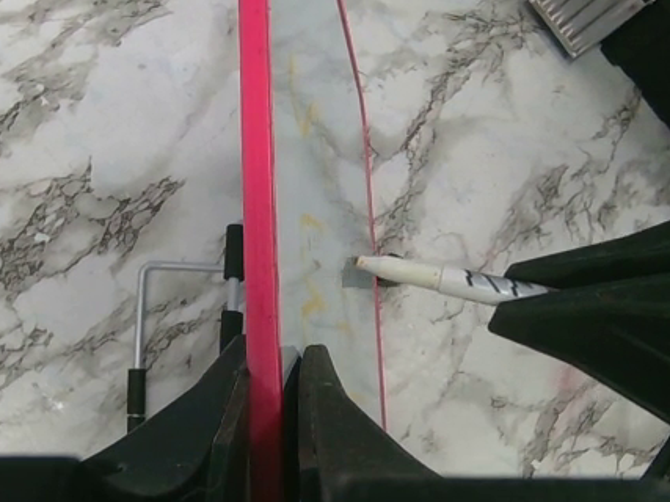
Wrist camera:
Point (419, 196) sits 45.0 cm from the camera.
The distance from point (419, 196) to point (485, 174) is 6.2 cm.
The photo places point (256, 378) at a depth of 11.4 cm.
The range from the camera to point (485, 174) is 47.7 cm.
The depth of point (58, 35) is 38.2 cm.
